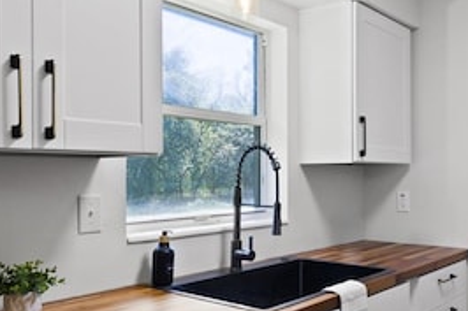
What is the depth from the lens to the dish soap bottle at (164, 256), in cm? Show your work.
Opposite edges: (164, 230), (162, 288)
Physical span parallel to the image plane ≈ 20.1 cm
Span in the image = sqrt((164 - 162)^2 + (288 - 230)^2) = 58 px
Focal length ≈ 550 px
Depth = focal length * physical span / span in the image = 550 * 20.1 / 58 = 190.6 cm
